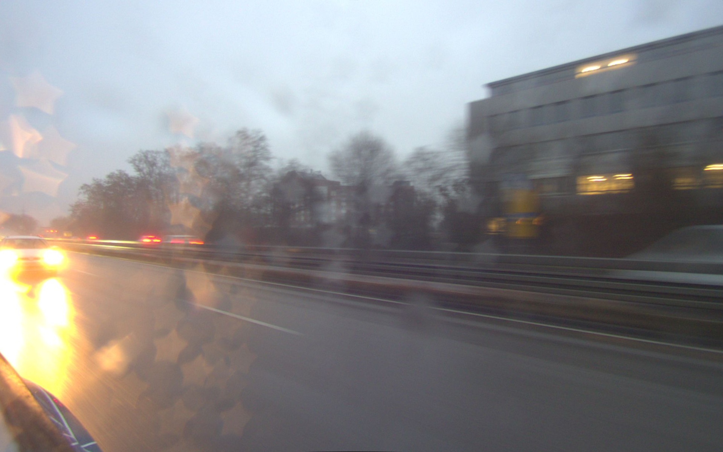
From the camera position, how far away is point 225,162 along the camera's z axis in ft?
194

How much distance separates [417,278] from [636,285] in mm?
4583

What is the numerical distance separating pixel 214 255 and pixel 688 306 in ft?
53.2

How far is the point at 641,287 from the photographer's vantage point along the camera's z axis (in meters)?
6.55

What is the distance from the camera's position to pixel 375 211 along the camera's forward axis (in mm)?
34555

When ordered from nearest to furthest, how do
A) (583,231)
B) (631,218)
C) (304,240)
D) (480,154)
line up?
(631,218) < (583,231) < (480,154) < (304,240)

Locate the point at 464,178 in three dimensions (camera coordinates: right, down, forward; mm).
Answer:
(8891, -3671, 30871)

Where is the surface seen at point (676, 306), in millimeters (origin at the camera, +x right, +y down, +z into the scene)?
(5429, 1350, 6365)

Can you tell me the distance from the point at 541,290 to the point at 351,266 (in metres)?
5.26

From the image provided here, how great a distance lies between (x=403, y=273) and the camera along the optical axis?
10021 millimetres

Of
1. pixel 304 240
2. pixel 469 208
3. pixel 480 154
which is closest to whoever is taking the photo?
pixel 480 154

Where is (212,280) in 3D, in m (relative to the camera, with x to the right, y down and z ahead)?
(-5.01, 1.89, 13.10)

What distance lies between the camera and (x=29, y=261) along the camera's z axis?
15.2 metres

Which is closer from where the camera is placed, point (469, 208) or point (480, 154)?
point (480, 154)

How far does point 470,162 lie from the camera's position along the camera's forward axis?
2973 centimetres

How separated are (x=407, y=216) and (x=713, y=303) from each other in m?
28.3

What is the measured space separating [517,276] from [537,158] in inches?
963

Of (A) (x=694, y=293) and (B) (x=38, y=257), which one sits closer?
(A) (x=694, y=293)

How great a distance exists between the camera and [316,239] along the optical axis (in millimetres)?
39521

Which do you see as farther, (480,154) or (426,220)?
(426,220)

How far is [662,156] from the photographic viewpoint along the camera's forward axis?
21.1 m

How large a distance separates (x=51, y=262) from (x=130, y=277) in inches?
191

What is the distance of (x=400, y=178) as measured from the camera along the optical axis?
34350 mm
